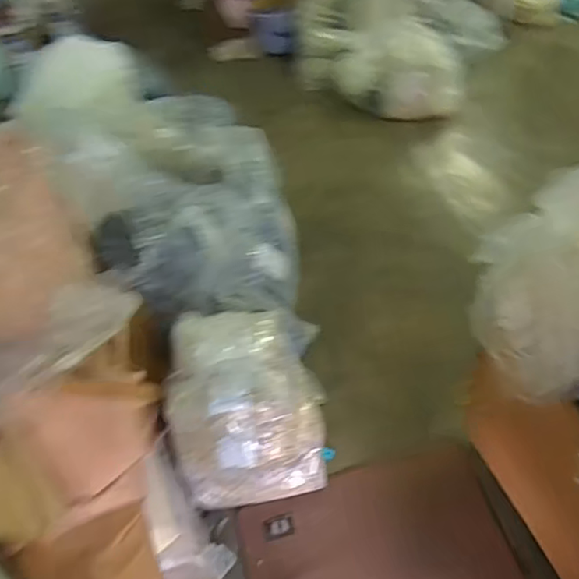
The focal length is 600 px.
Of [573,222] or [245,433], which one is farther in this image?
[245,433]

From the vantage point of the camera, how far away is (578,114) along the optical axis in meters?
2.090

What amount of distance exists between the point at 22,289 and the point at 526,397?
0.972 meters

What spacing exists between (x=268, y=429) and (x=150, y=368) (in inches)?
15.41

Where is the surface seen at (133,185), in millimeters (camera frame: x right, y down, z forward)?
(-376, -254, 1485)

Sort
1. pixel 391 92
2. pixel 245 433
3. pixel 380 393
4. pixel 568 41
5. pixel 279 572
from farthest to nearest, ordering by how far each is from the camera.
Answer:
pixel 568 41, pixel 391 92, pixel 380 393, pixel 279 572, pixel 245 433

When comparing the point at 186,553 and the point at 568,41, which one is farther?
the point at 568,41

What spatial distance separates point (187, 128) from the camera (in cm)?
199.8

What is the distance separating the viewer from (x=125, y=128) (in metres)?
1.856

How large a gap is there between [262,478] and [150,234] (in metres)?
0.610

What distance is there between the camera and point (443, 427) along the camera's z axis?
148.0 centimetres

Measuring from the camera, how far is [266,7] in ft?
8.490

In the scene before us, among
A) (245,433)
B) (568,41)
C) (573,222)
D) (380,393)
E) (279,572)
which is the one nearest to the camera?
(573,222)

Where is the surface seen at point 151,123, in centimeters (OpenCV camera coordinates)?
(-43.4, -52.5, 192.3)

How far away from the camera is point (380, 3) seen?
2.242 m

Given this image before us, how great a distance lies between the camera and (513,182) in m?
1.909

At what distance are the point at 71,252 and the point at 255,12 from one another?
5.597 ft

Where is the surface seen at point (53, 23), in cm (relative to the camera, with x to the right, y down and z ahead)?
(-92.4, -104.4, 240.5)

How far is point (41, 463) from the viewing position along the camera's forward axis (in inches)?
45.74

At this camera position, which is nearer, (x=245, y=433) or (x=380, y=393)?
(x=245, y=433)

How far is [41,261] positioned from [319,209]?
0.866 metres

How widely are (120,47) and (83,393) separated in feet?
4.504

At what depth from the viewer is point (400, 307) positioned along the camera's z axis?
1653 mm
